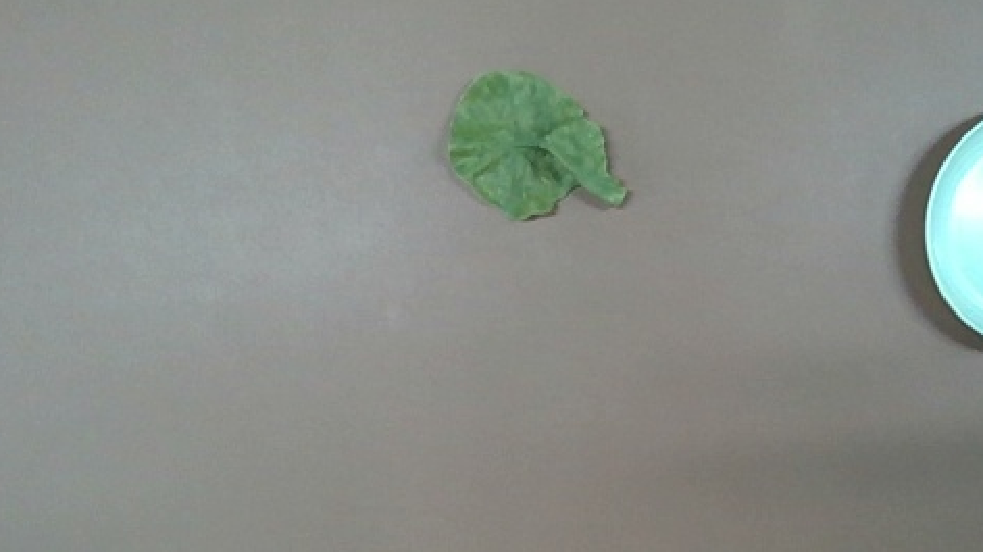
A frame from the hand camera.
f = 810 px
**Tell me if the wrinkled green lettuce leaf would slide into a 6 centimetres opening without touching the sides.**
nope

